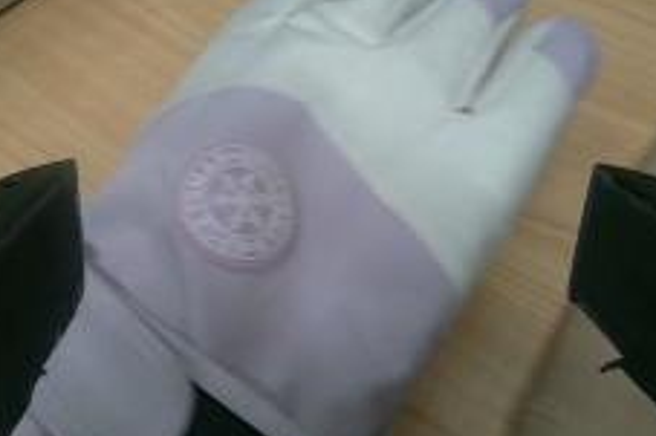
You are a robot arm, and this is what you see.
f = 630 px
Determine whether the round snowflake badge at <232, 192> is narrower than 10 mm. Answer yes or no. no
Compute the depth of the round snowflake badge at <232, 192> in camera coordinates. Close to 15.8 cm.
